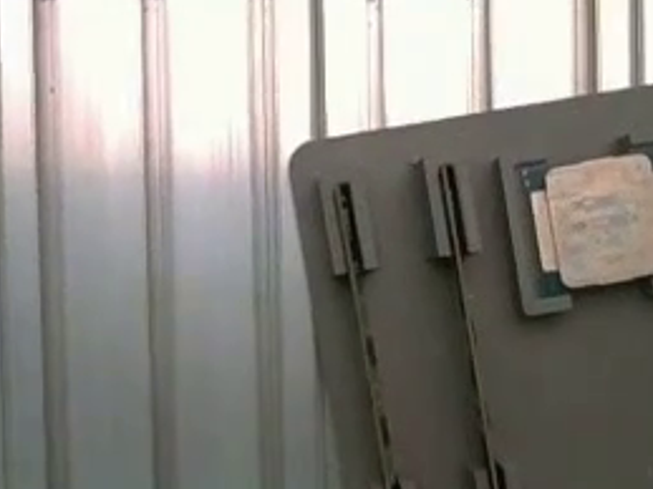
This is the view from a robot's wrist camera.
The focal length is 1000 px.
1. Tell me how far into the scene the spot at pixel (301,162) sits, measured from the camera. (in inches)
14 in
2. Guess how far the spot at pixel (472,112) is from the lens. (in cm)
37 cm
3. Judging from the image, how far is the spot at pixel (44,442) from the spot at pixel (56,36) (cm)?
15 cm
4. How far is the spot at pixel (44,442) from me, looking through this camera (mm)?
360 mm
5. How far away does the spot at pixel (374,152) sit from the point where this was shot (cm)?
36 cm
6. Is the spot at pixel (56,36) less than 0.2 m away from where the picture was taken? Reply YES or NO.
NO
